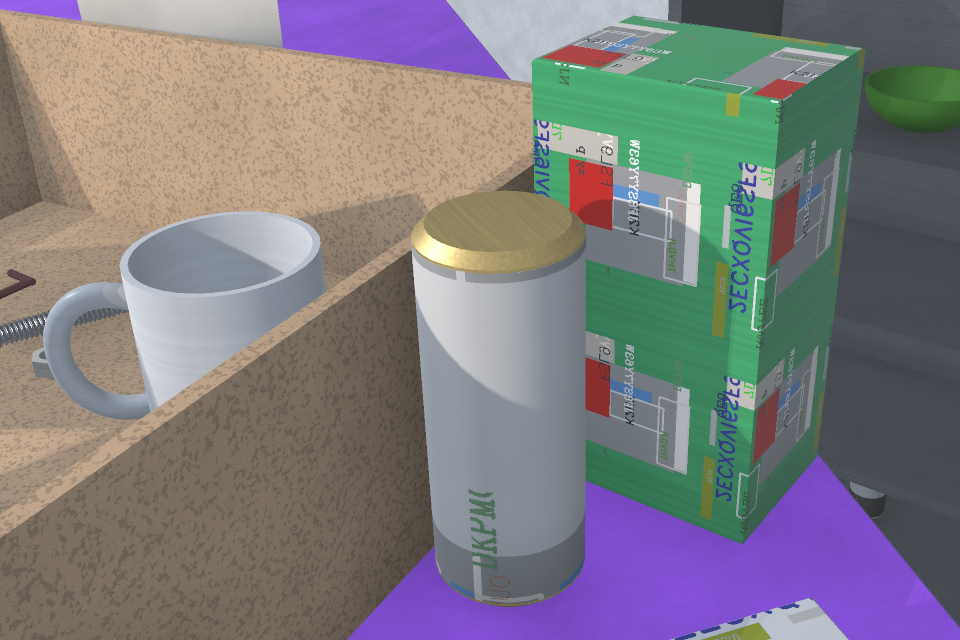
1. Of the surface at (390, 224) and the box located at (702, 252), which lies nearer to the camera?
The box located at (702, 252)
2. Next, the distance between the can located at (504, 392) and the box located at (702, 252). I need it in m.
0.083 m
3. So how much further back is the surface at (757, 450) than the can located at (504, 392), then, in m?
0.054 m
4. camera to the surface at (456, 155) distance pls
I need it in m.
0.544 m
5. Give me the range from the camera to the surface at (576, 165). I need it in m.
0.395 m
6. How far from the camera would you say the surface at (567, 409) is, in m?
0.363 m
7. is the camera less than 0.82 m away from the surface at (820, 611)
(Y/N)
Y
